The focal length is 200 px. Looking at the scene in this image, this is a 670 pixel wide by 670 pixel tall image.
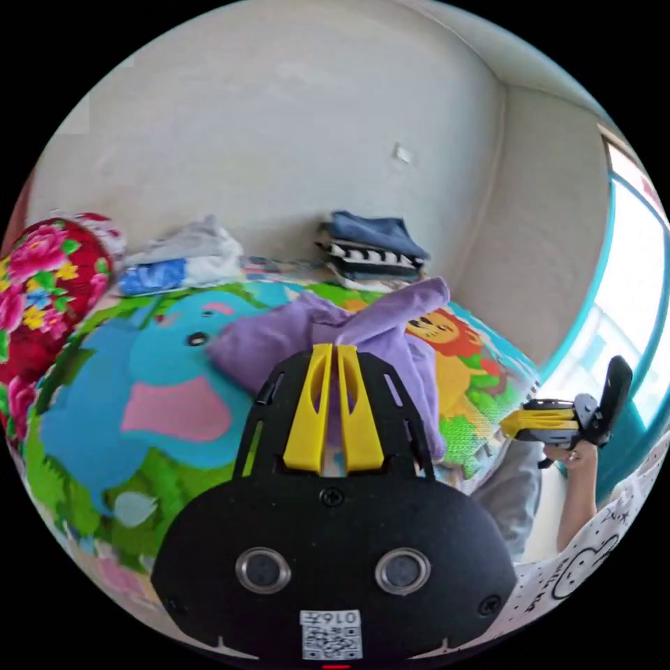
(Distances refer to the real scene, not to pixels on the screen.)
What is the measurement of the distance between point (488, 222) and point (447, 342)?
5.844ft

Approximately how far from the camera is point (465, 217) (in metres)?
1.397

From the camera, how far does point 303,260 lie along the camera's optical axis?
1.100 meters

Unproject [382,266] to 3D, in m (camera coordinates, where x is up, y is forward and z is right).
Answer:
(0.335, 0.830, 0.194)

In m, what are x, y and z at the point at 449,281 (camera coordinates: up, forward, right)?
(0.633, 1.837, 1.167)

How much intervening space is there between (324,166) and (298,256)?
21.34 inches

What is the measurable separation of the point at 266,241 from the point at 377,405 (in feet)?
3.671

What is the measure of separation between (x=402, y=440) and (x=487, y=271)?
217.2 cm

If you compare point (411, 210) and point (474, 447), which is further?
point (411, 210)

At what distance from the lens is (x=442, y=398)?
39.8 cm

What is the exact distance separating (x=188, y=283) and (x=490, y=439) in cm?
96.0

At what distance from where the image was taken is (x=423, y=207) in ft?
3.926

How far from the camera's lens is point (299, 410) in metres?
0.078

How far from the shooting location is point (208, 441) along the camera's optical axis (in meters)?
0.226

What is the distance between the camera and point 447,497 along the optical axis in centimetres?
4.3

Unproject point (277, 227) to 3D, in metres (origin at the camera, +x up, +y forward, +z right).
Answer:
(0.612, 0.930, -0.333)

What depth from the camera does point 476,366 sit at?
20.97 inches

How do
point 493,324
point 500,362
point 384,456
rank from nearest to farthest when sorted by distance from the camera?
point 384,456
point 500,362
point 493,324

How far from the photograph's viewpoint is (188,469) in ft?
0.609

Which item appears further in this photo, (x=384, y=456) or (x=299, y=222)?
(x=299, y=222)

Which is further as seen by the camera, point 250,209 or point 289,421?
point 250,209

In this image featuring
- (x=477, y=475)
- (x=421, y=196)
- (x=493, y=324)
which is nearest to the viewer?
(x=477, y=475)

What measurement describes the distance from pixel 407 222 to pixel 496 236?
1029mm
